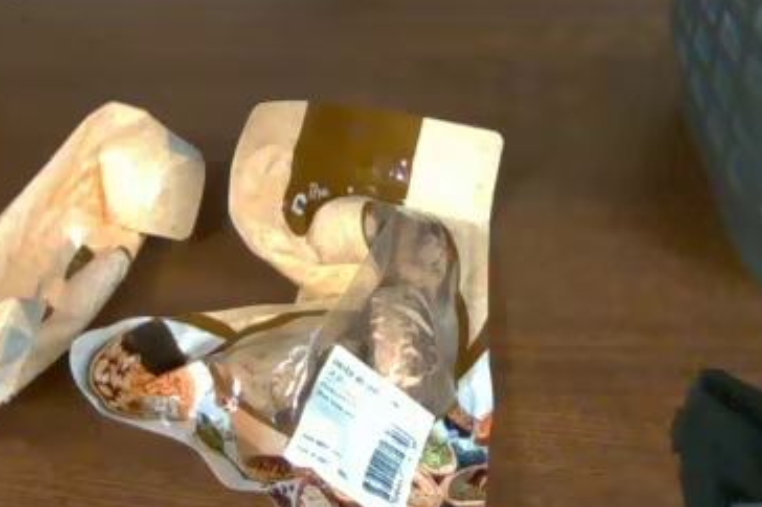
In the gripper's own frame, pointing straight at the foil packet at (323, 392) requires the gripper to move down.
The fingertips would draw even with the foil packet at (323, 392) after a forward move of 9.5 centimetres.
